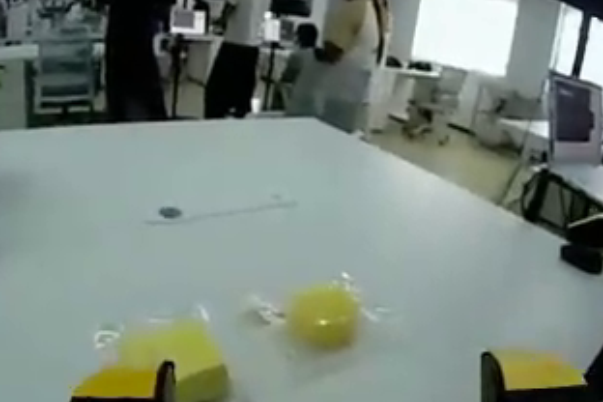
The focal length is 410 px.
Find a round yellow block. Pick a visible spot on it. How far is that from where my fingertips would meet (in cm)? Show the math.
Where the fingertips would meet: at (318, 330), depth ≈ 12.4 cm
Round yellow block: at (325, 312), depth ≈ 43.8 cm
Ahead = object depth − fingertip depth = 43.8 − 12.4 = 31.4 cm
Right of the fingertips ≈ 0.1 cm
Down from the fingertips ≈ 10.5 cm
Distance = √(ahead² + right² + down²) = √(31.4² + 0.1² + 10.5²) = 33.1 cm
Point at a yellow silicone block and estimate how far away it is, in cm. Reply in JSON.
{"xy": [184, 344], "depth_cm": 34.5}
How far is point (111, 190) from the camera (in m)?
0.70
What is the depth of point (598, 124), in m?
1.03
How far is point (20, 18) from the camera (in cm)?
403.3
